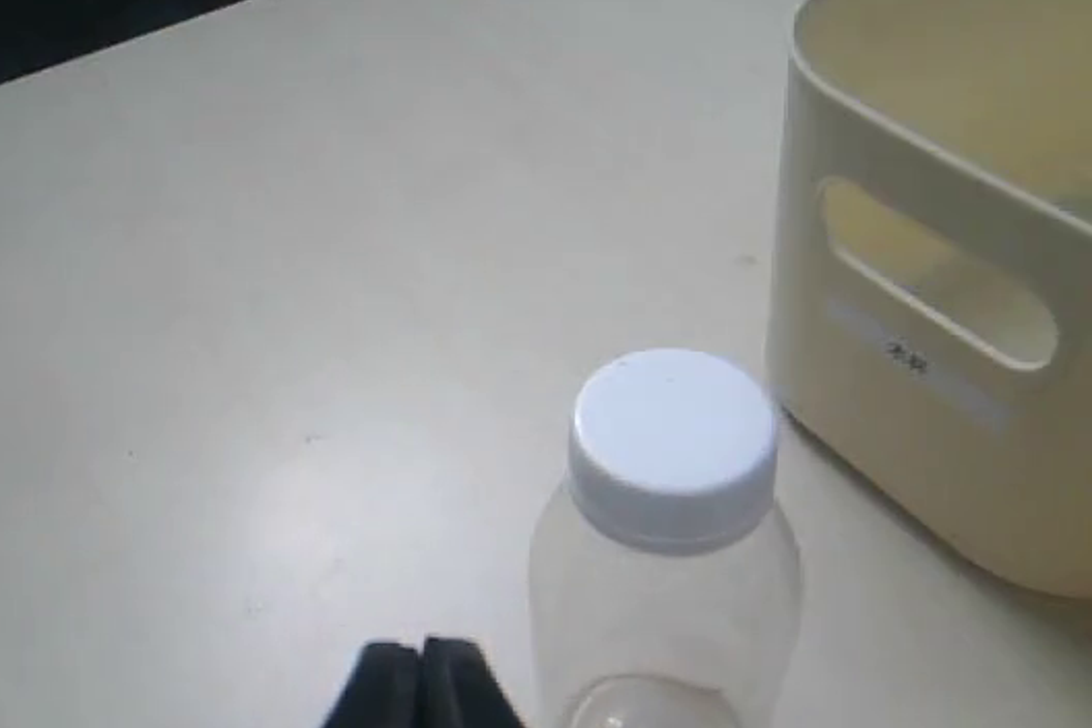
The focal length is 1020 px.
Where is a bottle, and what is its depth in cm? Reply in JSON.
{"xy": [666, 571], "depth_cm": 19.9}
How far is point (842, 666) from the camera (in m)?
0.318
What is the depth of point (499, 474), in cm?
38.8
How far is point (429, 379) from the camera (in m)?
0.428
